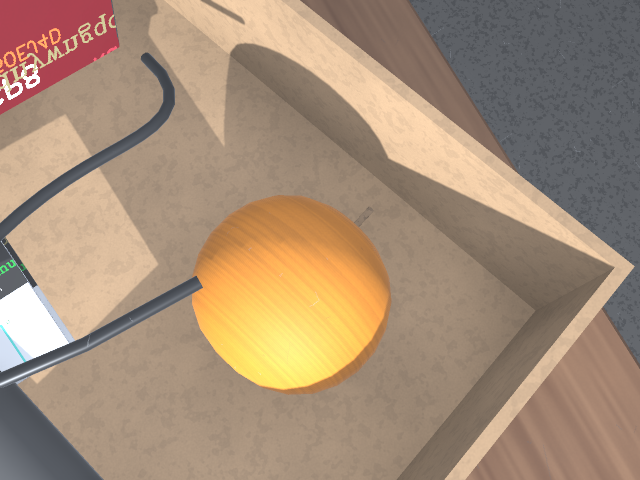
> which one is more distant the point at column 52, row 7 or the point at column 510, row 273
The point at column 510, row 273
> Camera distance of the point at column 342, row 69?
About 227 millimeters
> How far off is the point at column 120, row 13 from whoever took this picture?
About 301 millimeters
